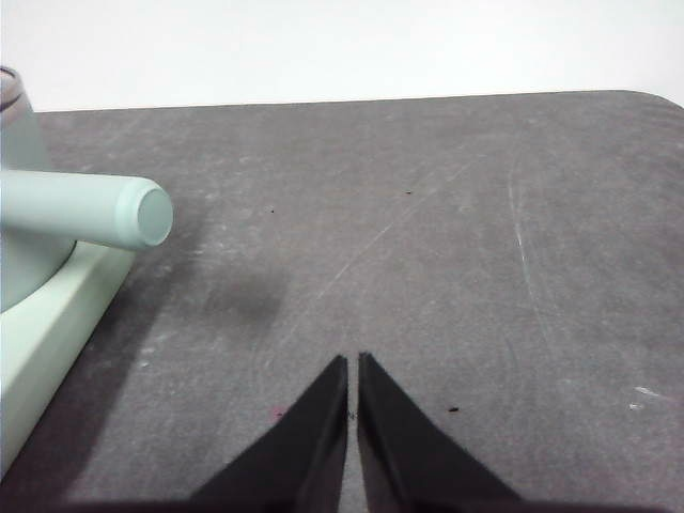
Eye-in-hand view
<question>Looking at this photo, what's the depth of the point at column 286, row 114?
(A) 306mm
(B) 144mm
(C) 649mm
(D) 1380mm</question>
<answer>C</answer>
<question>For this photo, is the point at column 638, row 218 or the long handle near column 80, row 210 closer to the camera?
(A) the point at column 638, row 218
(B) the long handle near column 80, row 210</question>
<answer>B</answer>
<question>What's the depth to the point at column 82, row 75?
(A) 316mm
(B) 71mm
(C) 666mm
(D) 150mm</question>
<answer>C</answer>
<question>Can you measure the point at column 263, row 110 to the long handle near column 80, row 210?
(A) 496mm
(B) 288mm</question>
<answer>A</answer>
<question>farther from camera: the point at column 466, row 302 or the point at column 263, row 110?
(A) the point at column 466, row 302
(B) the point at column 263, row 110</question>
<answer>B</answer>
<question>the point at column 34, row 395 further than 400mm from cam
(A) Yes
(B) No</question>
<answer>B</answer>
